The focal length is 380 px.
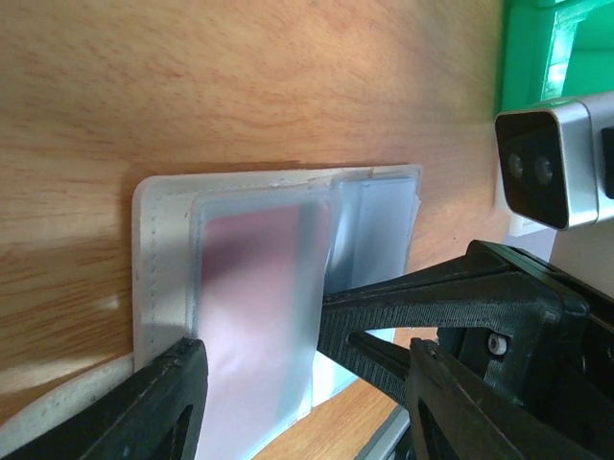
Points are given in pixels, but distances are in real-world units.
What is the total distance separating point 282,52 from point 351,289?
8.8 cm

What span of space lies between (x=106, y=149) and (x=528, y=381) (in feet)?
0.439

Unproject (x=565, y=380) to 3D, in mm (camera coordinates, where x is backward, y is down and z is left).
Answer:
(-116, 48, -81)

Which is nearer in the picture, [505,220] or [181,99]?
[181,99]

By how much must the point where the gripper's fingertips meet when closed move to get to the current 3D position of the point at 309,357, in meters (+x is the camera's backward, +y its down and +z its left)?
(-0.050, 0.017, -0.001)

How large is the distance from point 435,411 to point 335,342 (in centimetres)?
6.0

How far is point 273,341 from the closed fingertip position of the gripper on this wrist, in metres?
0.031

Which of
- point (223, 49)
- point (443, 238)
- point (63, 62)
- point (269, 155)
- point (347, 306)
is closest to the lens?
point (63, 62)

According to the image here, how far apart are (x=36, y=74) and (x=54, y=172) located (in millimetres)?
16

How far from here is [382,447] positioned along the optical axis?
29.3cm

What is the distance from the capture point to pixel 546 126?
0.378 ft

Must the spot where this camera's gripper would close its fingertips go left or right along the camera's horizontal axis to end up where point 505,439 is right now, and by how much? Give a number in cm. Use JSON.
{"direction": "right", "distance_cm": 2.9}

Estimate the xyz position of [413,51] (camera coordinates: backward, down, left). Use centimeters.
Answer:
(-16.6, -7.9, -4.9)

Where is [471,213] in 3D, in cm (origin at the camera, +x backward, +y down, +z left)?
(-34.1, -1.3, -15.3)

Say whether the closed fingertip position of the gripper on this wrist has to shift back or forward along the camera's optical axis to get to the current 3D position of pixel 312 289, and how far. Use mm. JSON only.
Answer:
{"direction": "forward", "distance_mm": 40}

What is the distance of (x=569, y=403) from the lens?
0.114 meters

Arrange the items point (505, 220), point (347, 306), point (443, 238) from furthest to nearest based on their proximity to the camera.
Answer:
point (505, 220) > point (443, 238) > point (347, 306)

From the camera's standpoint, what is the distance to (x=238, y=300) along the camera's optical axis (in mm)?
106

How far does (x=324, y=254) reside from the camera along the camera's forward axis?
13.7 cm

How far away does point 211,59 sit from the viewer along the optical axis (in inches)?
3.36

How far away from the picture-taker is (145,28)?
0.072 metres

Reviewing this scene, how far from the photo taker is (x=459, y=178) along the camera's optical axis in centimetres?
27.9

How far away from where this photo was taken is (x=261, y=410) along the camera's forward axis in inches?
5.13

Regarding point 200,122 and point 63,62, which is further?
point 200,122

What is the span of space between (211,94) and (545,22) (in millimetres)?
258

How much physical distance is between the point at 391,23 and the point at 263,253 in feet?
0.345

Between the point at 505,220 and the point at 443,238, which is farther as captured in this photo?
the point at 505,220
